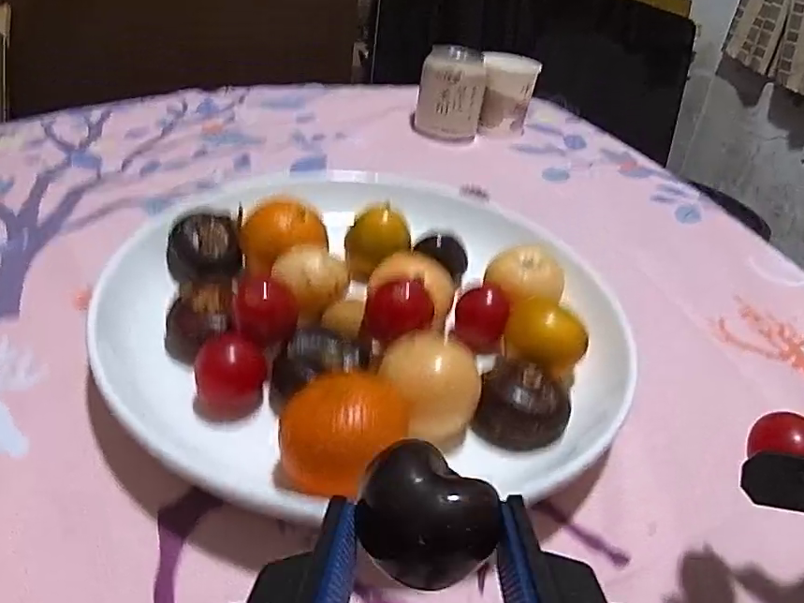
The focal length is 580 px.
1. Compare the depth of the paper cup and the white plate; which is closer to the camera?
white plate
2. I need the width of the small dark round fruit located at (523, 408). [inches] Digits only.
1.5
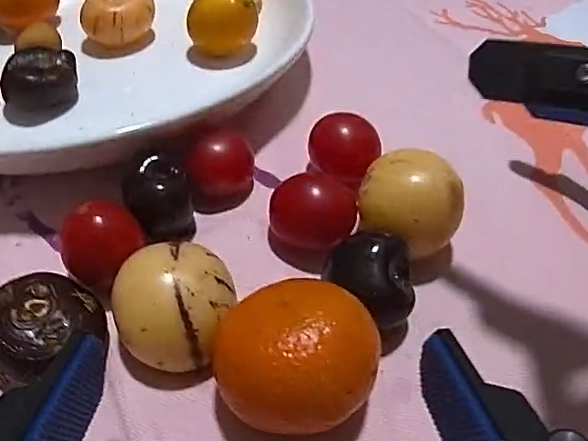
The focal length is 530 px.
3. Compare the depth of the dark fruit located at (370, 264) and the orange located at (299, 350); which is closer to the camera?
orange
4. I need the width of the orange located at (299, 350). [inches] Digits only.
1.7
